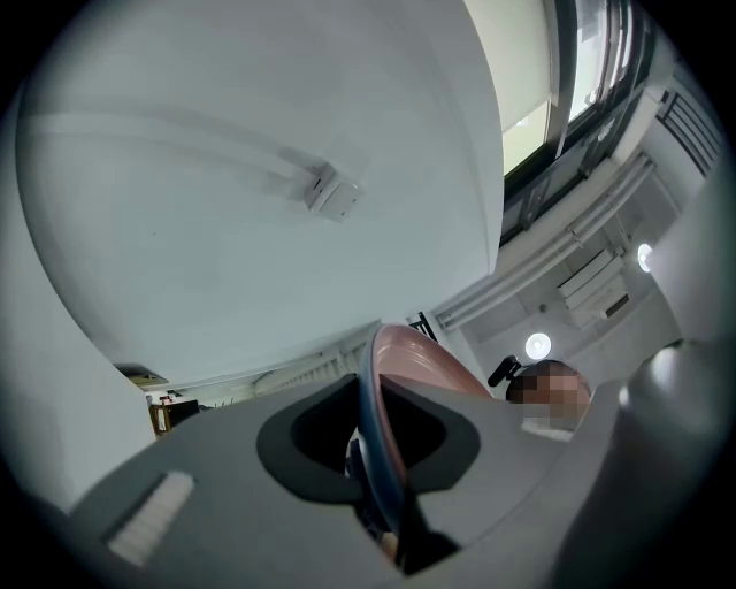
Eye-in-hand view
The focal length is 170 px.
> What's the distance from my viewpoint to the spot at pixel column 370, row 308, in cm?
about 121.1 cm
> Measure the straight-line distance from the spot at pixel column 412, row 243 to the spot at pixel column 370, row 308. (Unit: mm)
about 664 mm
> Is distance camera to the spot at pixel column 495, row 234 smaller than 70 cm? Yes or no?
no
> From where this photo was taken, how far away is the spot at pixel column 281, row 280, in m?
about 0.490 m
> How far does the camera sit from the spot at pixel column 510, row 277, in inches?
about 104.2 in
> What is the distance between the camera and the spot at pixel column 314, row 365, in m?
about 2.558 m
